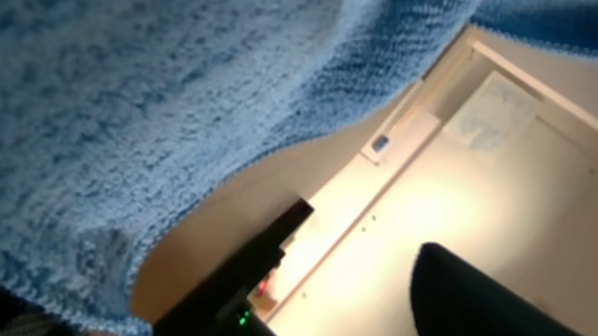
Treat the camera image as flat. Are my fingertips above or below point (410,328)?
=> above
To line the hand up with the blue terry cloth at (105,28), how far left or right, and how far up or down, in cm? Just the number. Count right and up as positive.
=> -1.7, 5.7
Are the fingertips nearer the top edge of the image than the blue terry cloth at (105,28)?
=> no
